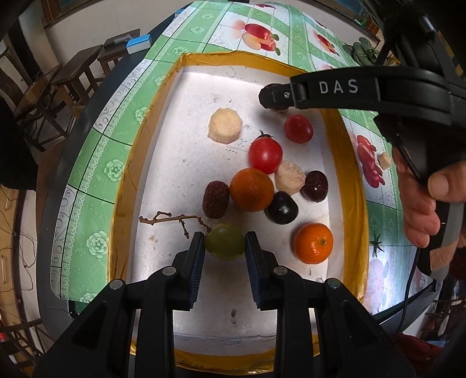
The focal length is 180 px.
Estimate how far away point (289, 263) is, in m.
0.142
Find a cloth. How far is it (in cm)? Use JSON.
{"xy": [376, 194], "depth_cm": 18.3}
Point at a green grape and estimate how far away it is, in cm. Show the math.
Position in the image: (224, 242)
Endpoints: (212, 256), (239, 229)
Size in pixels = √((239 - 212)² + (256 - 229)²) = 38 px
Real size ≈ 2.5 cm
Depth = focal length · real size / size in pixels = 180 · 2.5 / 38 = 11.8 cm
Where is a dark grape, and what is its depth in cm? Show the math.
Position in the image: (281, 208)
Endpoints: (274, 222), (291, 196)
Size in pixels = √((291 - 274)² + (222 - 196)²) = 31 px
Real size ≈ 2.5 cm
Depth = focal length · real size / size in pixels = 180 · 2.5 / 31 = 14.5 cm
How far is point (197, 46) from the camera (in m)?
0.199
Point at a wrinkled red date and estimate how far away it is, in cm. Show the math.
Position in the image: (215, 199)
Endpoints: (212, 218), (219, 180)
Size in pixels = √((219 - 212)² + (218 - 180)²) = 39 px
Real size ≈ 3.0 cm
Depth = focal length · real size / size in pixels = 180 · 3.0 / 39 = 13.8 cm
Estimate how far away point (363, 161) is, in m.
0.196
